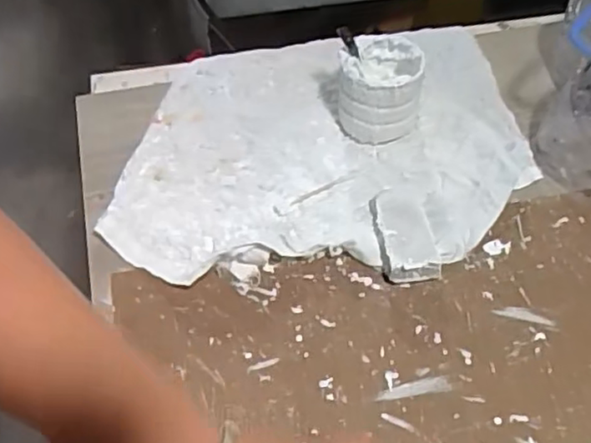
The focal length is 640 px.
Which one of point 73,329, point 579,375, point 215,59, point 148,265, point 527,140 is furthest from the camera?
point 215,59

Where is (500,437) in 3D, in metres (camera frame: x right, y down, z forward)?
(0.124, 0.131, 0.376)

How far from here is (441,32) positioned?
2.008 feet

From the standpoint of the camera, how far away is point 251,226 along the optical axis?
472mm

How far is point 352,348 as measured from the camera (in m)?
0.41

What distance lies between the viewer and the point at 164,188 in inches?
19.26

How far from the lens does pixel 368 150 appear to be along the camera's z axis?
51.8cm

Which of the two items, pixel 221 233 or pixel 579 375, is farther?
pixel 221 233

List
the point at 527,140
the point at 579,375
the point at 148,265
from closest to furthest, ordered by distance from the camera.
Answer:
1. the point at 579,375
2. the point at 148,265
3. the point at 527,140

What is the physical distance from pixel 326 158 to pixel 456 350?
18.2 centimetres

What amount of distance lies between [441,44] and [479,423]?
358 mm

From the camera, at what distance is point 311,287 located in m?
0.44

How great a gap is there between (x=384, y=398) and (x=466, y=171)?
0.621 feet

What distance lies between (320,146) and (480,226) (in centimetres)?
14.1

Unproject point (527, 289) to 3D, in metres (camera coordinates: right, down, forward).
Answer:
(0.161, 0.047, 0.436)

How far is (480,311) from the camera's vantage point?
42.5cm

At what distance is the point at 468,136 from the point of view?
19.61 inches

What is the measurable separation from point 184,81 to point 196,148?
88mm

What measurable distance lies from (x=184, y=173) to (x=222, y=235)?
0.215ft

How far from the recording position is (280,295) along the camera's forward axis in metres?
0.43

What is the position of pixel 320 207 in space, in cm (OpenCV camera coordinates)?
(1.9, -1.0, 47.8)

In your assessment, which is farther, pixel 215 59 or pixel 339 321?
pixel 215 59

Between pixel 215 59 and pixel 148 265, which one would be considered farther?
pixel 215 59
